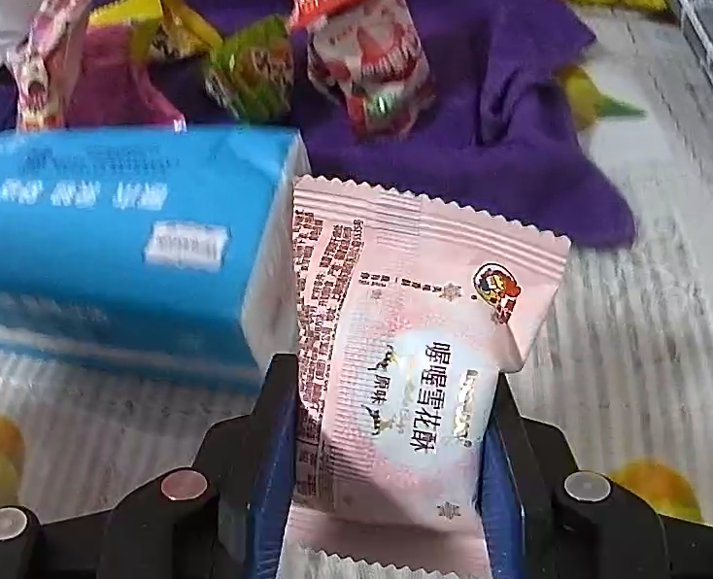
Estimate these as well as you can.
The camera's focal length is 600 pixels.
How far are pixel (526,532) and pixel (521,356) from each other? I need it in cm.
Just about 3.6 centimeters.
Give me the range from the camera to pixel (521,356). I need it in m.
About 0.102 meters.
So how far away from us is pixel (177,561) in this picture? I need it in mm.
70 millimeters or so.
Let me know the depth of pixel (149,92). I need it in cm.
Pixel (149,92) sits about 28.4 centimeters away.
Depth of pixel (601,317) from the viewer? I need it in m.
I'd estimate 0.218 meters.
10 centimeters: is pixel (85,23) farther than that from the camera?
yep
